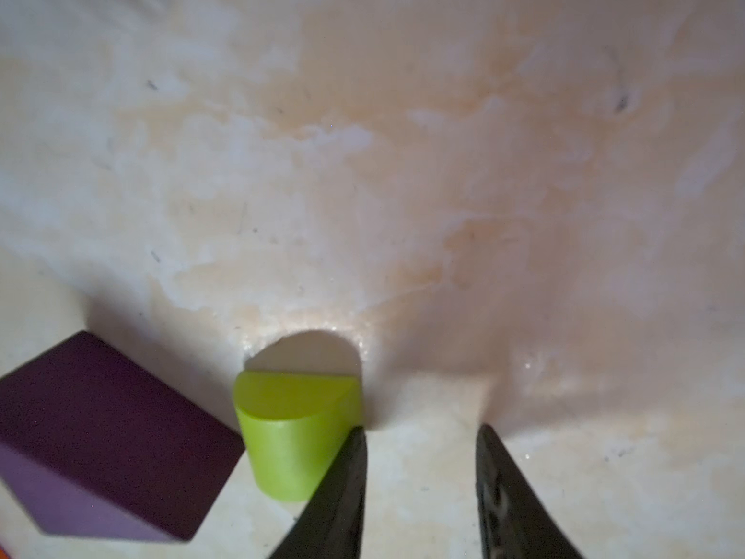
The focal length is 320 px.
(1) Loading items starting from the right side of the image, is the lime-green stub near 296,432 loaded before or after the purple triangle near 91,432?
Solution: before
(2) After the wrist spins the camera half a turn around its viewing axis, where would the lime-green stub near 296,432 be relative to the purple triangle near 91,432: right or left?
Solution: left
